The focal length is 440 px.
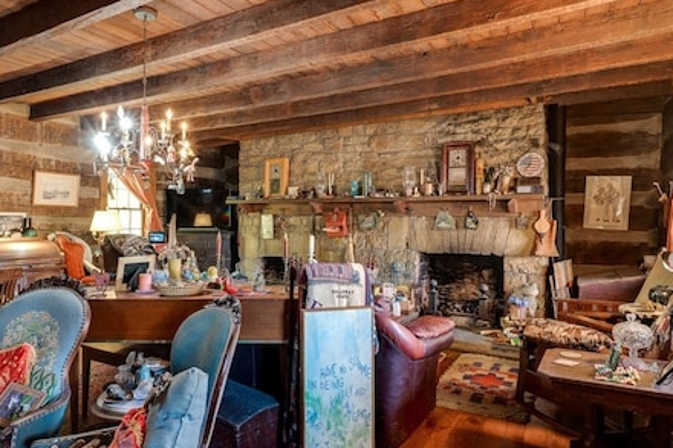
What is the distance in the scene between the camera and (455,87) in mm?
4060

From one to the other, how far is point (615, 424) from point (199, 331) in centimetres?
280

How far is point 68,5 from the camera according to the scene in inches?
97.1

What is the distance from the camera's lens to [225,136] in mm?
6534

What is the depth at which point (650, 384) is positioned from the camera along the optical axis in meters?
2.14

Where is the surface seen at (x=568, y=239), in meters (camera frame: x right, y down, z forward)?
(3.10, 0.20, 6.05)

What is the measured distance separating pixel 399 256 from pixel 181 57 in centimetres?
372

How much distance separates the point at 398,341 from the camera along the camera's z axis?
2.56 metres

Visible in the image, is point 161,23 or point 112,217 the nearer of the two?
point 161,23

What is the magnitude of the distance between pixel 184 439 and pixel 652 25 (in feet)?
11.2

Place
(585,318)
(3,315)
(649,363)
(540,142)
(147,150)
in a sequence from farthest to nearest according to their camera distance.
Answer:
1. (540,142)
2. (585,318)
3. (147,150)
4. (649,363)
5. (3,315)

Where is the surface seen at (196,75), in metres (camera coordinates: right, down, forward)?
(-1.29, -1.36, 3.89)

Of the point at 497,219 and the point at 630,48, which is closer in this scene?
the point at 630,48

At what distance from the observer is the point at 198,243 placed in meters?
7.29

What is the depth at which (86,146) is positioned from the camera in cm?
576

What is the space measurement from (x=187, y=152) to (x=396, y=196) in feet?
9.56

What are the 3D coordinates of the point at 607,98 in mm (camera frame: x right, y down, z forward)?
(2904, -1356, 4814)

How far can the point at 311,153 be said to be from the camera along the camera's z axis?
6.32 meters

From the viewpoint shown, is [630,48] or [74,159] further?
[74,159]

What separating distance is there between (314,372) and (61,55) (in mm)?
3426

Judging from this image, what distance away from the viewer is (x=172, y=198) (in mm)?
7678

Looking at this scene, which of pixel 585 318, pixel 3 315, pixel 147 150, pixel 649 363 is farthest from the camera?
pixel 585 318

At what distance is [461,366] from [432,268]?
197 cm
